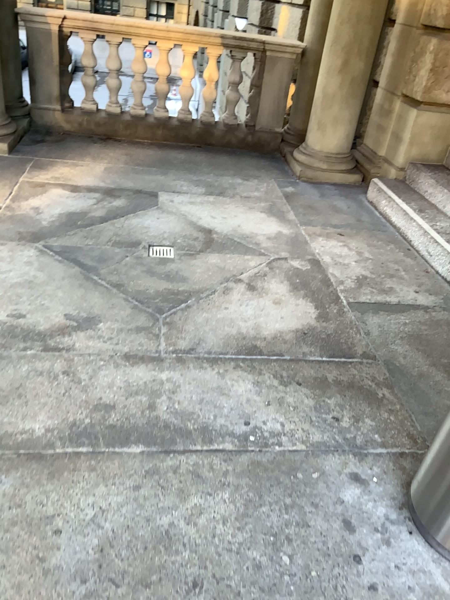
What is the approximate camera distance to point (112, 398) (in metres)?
1.86

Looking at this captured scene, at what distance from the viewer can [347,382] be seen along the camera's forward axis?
2.10m

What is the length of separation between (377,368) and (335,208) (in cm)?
200

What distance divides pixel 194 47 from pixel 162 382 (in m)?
3.66

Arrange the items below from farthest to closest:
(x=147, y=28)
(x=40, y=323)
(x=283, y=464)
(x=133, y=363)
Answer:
(x=147, y=28) → (x=40, y=323) → (x=133, y=363) → (x=283, y=464)

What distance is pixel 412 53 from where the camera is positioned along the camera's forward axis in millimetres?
3846

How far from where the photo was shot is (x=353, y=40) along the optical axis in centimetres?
394

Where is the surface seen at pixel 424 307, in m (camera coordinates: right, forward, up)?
(1.08, 2.69, -0.07)

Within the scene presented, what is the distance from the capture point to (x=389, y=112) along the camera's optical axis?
4.28 m

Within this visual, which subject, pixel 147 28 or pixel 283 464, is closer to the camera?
pixel 283 464

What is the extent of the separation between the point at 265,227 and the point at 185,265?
83 centimetres

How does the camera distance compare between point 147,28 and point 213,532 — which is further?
point 147,28

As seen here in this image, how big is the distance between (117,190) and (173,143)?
4.62 ft

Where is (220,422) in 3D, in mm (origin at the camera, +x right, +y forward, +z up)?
(-14, 1828, -469)

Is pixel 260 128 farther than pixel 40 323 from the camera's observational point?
Yes

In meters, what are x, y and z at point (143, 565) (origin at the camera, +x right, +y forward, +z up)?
(-0.22, 1.34, -0.73)

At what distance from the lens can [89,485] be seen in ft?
5.02

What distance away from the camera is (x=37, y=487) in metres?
1.50

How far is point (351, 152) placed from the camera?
15.0 feet

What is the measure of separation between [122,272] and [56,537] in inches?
59.6

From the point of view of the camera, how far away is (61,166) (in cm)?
400

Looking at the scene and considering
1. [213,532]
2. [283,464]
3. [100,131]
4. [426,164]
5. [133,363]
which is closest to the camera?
[213,532]

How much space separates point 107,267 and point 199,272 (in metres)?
0.50
